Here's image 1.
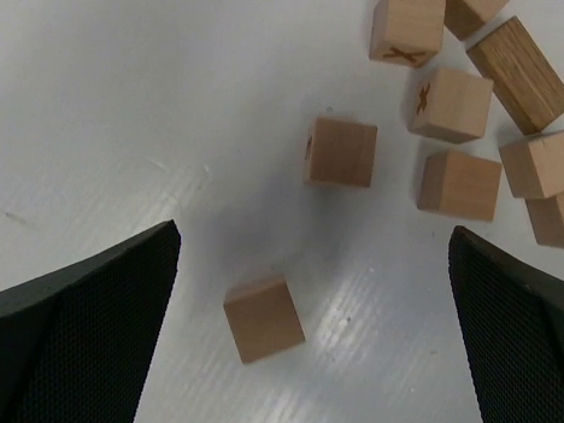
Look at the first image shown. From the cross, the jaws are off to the left as seen in the photo.
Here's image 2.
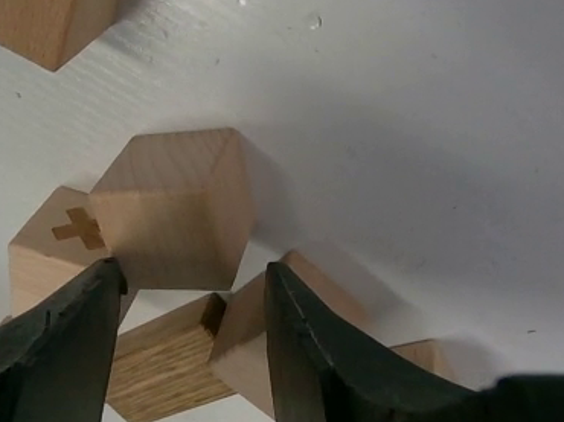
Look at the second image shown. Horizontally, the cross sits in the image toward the left.
